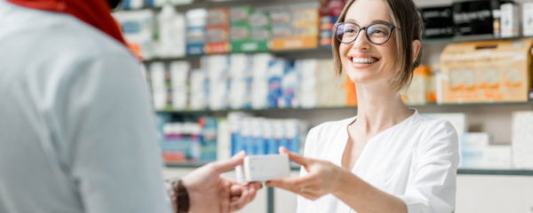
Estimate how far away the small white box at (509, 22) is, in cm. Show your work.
Opposite edges: (509, 3), (509, 37)
Real size ≈ 22.0 cm
Size in the image = 37 - 3 = 34 px
Focal length ≈ 540 px
Depth = focal length · real size / size in the image = 540 · 22.0 / 34 = 349.4 cm
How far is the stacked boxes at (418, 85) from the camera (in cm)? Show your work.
Opposite edges: (421, 65), (421, 104)
Real size ≈ 27.0 cm
Size in the image = 104 - 65 = 39 px
Depth = focal length · real size / size in the image = 540 · 27.0 / 39 = 373.8 cm
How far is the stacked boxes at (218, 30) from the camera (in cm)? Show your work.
Opposite edges: (217, 8), (217, 53)
Real size ≈ 36.2 cm
Size in the image = 53 - 8 = 45 px
Depth = focal length · real size / size in the image = 540 · 36.2 / 45 = 434.4 cm
